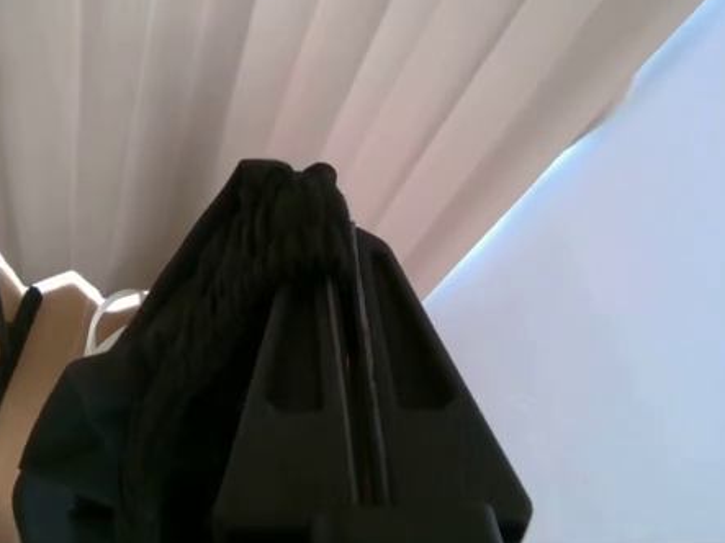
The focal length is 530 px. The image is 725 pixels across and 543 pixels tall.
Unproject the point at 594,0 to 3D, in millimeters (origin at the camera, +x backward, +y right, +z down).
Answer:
(-840, 344, -405)

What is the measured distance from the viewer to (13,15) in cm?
76.6

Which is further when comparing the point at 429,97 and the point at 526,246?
the point at 526,246

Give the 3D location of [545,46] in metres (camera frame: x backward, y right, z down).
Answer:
(-0.885, 0.287, -0.358)

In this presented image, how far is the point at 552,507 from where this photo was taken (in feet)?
2.965

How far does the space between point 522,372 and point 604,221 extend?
307 mm

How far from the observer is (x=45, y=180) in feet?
3.465

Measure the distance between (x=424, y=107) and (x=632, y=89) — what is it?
1.103ft

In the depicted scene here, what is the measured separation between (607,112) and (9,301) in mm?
1387

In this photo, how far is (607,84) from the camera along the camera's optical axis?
0.922m

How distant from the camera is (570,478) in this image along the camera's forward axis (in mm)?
883

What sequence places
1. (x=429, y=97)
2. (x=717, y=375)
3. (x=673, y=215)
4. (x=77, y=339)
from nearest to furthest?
(x=717, y=375) < (x=673, y=215) < (x=429, y=97) < (x=77, y=339)

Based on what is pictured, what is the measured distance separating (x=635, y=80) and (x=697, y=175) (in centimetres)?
22.1

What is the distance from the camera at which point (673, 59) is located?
0.876 metres

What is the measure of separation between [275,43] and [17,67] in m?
0.444

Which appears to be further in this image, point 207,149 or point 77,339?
point 77,339

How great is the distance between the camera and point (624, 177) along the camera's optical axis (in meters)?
0.916

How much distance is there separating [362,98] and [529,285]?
1.557 ft

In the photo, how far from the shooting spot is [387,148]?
102.2 centimetres

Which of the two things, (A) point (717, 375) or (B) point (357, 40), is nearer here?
(A) point (717, 375)

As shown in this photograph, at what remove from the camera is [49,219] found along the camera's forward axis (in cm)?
114.6

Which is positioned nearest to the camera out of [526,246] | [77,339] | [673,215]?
[673,215]

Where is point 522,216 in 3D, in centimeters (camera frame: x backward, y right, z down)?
(-113.2, 32.0, -11.1)
